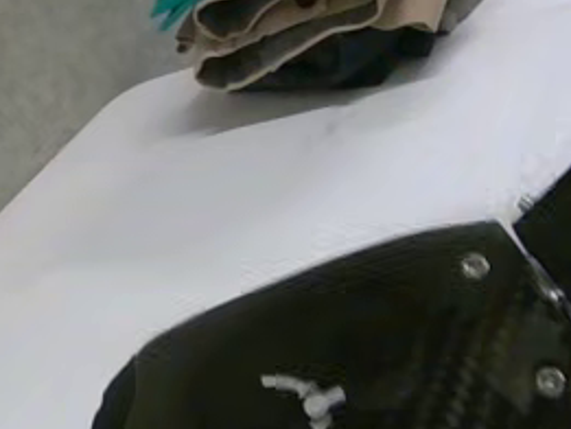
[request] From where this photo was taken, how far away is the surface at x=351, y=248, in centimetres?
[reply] 48.9 cm from the camera.
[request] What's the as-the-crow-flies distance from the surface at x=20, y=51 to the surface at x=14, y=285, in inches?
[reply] About 13.2 in, straight-line.
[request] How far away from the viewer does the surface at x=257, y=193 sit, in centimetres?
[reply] It's about 60.0 cm away.
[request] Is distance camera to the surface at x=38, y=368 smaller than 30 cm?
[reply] no
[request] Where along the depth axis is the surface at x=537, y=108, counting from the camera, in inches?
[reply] I'd estimate 20.6 in.
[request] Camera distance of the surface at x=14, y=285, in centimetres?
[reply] Depth: 66.5 cm.
